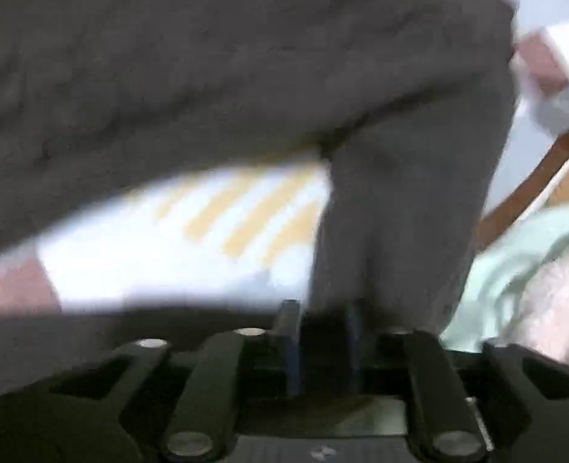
The depth gap between point (465,427) and the farther point (3,60) is 11.1 cm.
From the look of it, point (338,200) is 20.9 cm from the camera.
From the viewpoint of this photo, point (201,264) is 19.9 cm away.
The scene depth at point (21,129) is 17.5 cm.
In this photo, of point (530,163) and point (180,166), the more distant one is point (530,163).
